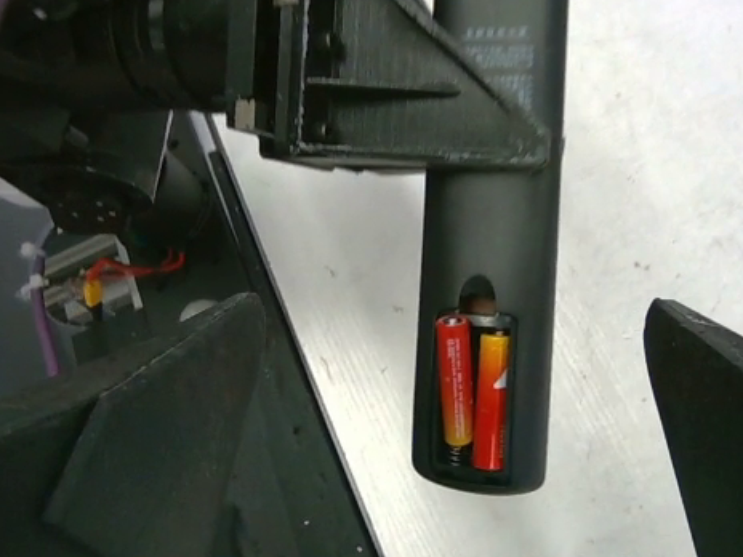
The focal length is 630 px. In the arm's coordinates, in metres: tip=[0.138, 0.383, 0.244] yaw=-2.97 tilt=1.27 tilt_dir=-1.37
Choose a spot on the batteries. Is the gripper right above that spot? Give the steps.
Batteries: at (473, 392)
Spot straight below the gripper: (472, 361)
Offset right in the picture ≈ -0.001 m
Offset up in the picture ≈ -0.009 m
Picture right, in the arm's axes = (cos(yaw), sin(yaw)) = (cos(-2.97), sin(-2.97)) = (-0.985, -0.171)
Picture up, in the arm's axes = (-sin(yaw), cos(yaw)) = (0.171, -0.985)
Move = offset right × picture right + offset up × picture up = -0.001 × (-0.985, -0.171) + (-0.009) × (0.171, -0.985) = (-0.001, 0.009) m
New position = tip + move = (0.138, 0.383) + (-0.001, 0.009) = (0.137, 0.392) m
Length of the move = √((-0.001)² + 0.009²) = 0.009 m
Lined up (within 0.02 m)? 0.009 < 0.02, so yes
